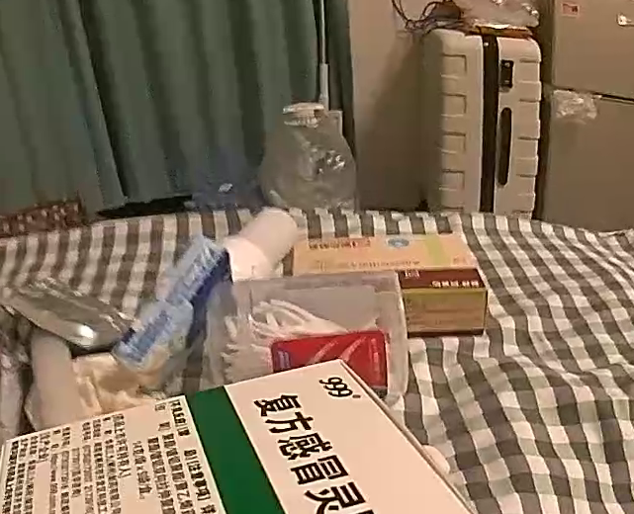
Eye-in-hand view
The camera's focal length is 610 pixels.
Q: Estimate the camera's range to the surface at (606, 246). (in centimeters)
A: The camera is 42.7 centimeters from the surface at (606, 246).
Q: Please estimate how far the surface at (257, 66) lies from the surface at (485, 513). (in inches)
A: Straight line: 74.2 inches.
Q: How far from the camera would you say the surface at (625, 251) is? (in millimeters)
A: 423 millimeters, roughly.
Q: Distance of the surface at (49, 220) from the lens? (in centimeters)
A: Its depth is about 164.7 centimeters.
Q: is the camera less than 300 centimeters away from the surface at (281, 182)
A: Yes.
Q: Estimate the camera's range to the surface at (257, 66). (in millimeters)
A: Approximately 1934 millimeters.
